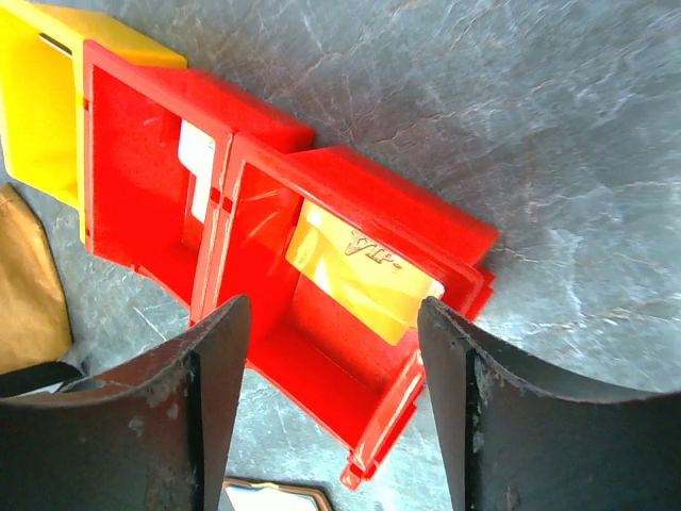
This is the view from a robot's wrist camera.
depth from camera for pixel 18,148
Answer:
330 mm.
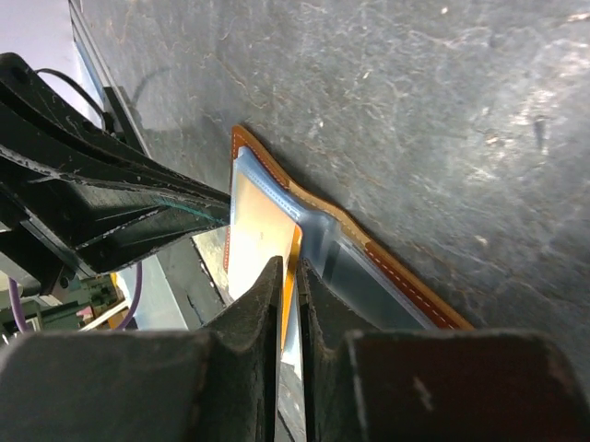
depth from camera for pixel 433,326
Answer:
111 mm.
